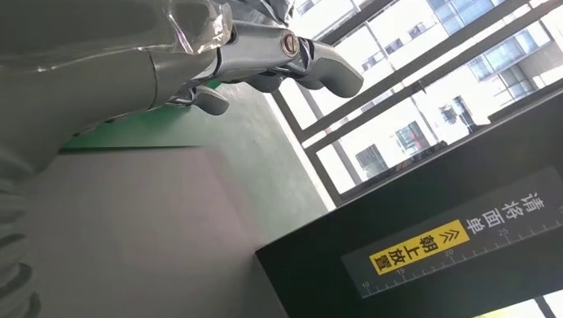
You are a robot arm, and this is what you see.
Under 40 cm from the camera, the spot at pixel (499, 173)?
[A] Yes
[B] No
A
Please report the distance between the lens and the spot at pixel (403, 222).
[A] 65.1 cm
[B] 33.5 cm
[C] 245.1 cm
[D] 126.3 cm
B
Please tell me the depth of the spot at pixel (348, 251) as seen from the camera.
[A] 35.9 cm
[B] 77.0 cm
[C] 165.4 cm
A
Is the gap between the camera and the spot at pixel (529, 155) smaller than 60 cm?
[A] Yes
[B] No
A
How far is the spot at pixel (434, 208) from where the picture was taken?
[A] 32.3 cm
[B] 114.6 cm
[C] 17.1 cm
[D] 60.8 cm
A
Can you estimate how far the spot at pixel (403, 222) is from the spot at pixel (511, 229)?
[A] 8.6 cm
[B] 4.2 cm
A
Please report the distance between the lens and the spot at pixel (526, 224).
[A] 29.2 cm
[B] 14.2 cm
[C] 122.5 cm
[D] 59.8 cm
A
